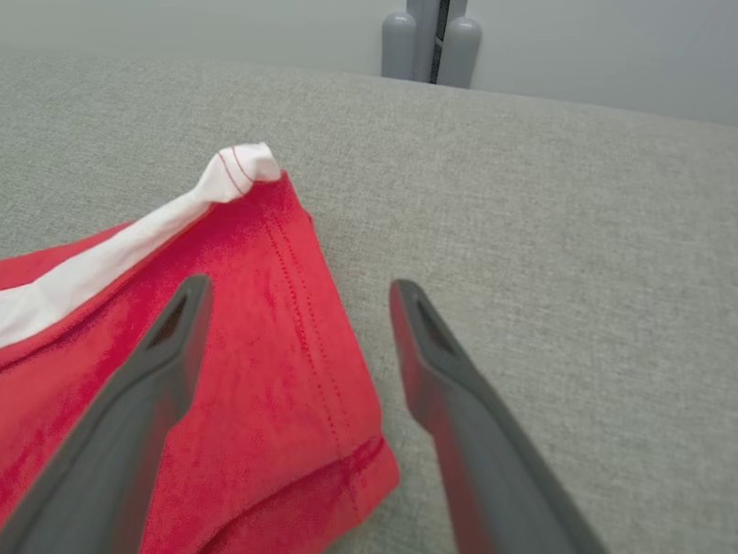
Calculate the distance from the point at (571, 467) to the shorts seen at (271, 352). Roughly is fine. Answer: 11 cm
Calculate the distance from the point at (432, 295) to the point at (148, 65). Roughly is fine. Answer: 26 cm
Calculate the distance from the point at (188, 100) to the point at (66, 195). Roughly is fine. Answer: 10 cm
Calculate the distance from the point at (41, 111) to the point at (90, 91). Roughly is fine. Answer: 3 cm
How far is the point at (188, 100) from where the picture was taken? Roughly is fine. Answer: 27 cm
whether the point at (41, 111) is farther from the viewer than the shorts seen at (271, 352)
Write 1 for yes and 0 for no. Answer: 1
